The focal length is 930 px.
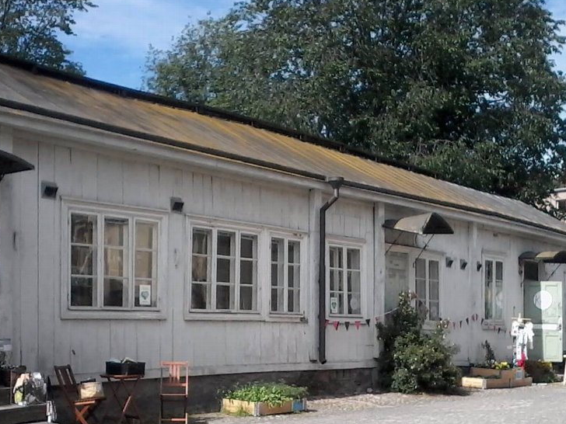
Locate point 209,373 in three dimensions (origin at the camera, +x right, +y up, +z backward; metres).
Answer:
(-1.03, -2.26, -12.90)

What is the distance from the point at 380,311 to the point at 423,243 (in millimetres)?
2036

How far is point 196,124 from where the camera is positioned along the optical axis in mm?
15425

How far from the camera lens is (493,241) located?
20.9 m

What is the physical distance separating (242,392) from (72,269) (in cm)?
313

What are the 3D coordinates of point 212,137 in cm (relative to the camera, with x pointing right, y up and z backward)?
(-110, 117, -1468)

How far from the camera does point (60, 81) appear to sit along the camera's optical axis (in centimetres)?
1373

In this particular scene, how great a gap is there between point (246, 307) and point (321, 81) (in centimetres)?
1995

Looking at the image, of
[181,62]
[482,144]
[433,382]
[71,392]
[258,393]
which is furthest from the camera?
[181,62]

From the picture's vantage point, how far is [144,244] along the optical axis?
40.1 feet

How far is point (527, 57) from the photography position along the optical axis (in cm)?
3345

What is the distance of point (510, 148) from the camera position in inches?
1308

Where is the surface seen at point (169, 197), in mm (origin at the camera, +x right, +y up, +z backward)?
(-1517, 192, -12509)

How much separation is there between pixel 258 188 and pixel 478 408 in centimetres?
467

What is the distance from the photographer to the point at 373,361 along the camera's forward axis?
1641 centimetres

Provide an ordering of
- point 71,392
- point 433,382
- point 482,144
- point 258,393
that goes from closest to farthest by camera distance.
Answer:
1. point 71,392
2. point 258,393
3. point 433,382
4. point 482,144

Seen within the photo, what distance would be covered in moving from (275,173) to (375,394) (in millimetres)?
4616

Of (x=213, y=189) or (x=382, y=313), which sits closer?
(x=213, y=189)

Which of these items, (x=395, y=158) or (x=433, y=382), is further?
(x=395, y=158)

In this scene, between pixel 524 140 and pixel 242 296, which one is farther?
pixel 524 140

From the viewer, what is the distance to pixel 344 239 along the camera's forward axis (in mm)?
15892

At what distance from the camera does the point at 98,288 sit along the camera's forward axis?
11472mm

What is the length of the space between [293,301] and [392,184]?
4731mm
